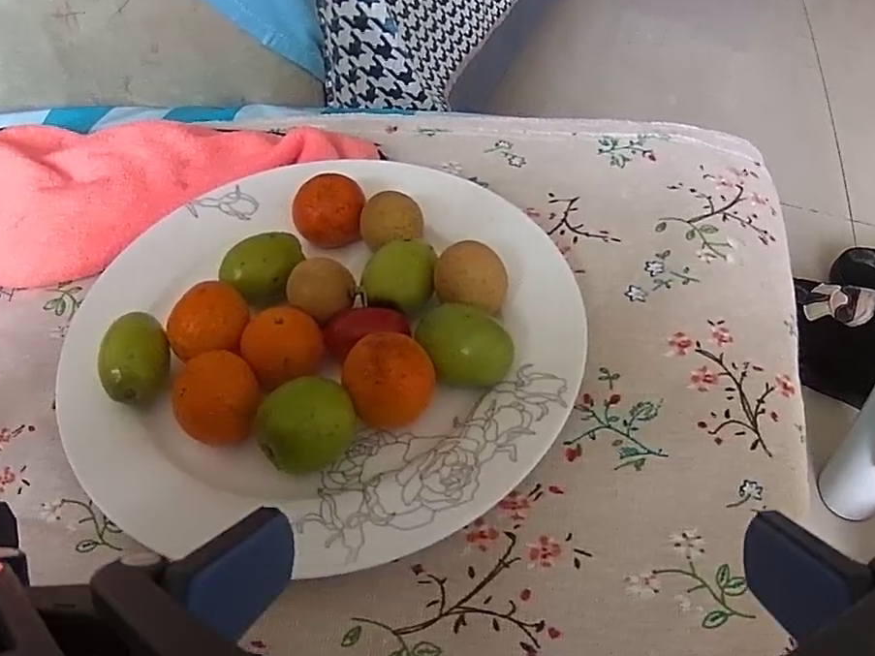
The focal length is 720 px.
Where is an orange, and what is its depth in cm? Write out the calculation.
Location: (390, 375)
Endpoints: (368, 335), (411, 422)
Apparent size = √((411 − 368)² + (422 − 335)²) = 97 px
Physical size ≈ 3.2 cm
Distance = focal length × physical size ÷ apparent size = 720 × 3.2 ÷ 97 = 23.8 cm
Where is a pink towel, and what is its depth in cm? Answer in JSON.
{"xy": [34, 204], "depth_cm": 30.2}
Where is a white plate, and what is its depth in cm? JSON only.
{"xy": [417, 484], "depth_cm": 22.7}
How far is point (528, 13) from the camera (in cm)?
105.0
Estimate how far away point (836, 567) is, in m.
0.096
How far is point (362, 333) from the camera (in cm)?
25.5
